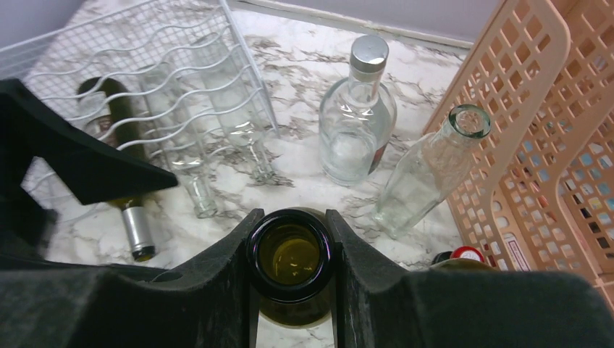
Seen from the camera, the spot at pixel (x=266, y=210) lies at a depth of 46.7cm.
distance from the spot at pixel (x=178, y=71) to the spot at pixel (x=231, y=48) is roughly 10.6cm
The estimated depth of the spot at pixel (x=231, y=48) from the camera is 58.6cm.
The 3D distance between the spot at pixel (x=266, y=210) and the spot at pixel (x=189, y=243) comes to 12.0cm.
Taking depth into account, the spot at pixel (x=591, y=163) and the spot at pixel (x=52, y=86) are 86.1cm apart.
